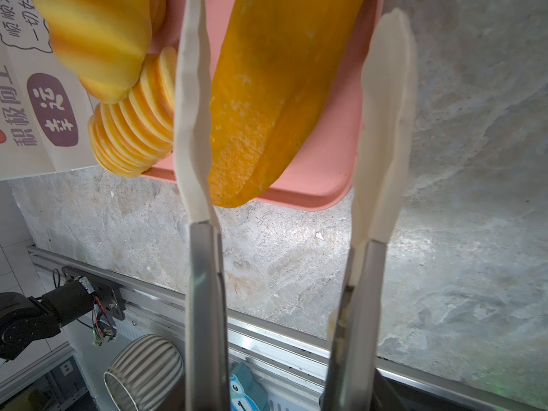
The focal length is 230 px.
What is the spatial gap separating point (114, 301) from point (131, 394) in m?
0.17

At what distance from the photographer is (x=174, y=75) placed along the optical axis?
18.0 centimetres

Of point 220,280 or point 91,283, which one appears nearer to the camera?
point 220,280

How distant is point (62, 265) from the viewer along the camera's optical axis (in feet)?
1.69

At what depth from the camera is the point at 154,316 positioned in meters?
0.37

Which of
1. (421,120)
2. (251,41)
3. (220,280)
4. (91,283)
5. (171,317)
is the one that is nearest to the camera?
(220,280)

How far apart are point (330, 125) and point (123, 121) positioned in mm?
172

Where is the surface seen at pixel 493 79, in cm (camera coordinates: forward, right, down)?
(12.0, 11.3, -6.0)

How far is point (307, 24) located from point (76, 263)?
1.912 feet

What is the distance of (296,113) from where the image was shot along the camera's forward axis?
128 millimetres

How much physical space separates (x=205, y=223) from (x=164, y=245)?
0.887 ft

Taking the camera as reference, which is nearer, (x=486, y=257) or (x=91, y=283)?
(x=486, y=257)

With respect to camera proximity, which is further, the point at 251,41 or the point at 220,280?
the point at 251,41

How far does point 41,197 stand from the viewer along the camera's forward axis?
46.7cm

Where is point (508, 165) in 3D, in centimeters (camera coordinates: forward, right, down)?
(12.4, 12.8, -2.0)

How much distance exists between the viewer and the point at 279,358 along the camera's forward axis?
248 mm

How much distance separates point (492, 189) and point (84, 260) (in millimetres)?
597

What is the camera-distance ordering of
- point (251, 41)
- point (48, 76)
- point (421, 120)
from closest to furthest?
point (251, 41), point (421, 120), point (48, 76)

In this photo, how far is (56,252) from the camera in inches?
20.28

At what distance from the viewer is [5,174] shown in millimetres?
233

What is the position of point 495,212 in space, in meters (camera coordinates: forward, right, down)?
(0.131, 0.129, 0.004)

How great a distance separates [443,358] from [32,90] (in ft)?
1.45

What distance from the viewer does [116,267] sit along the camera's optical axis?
39.1 cm
